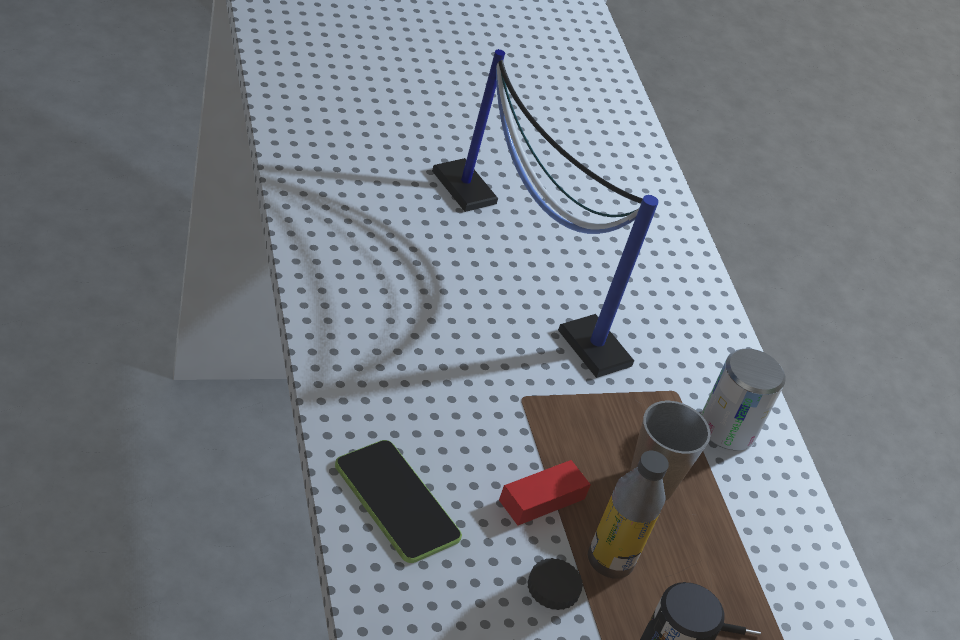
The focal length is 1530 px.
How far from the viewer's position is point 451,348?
188.5 cm

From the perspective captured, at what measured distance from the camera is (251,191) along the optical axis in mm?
2703

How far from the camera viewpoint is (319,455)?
67.68 inches

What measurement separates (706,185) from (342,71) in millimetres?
1770

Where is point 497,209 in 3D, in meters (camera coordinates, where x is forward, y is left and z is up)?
(2.095, -0.024, 0.151)

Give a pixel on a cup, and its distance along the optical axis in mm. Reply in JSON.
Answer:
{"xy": [674, 434], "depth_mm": 1774}

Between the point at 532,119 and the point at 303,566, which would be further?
the point at 303,566

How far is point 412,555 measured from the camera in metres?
1.637

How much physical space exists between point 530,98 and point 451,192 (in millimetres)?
285

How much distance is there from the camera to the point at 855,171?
4.023m

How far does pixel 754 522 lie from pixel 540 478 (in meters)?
0.266

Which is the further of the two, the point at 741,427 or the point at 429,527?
the point at 741,427

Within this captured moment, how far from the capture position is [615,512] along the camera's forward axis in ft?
5.322

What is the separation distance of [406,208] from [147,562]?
98.9 cm

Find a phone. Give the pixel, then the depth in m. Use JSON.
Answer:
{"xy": [398, 501], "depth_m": 1.686}

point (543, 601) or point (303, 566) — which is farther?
point (303, 566)

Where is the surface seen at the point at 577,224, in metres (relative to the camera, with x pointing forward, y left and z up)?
(1.896, -0.121, 0.118)

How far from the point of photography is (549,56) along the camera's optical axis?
94.07 inches

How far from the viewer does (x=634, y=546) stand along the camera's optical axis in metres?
1.644
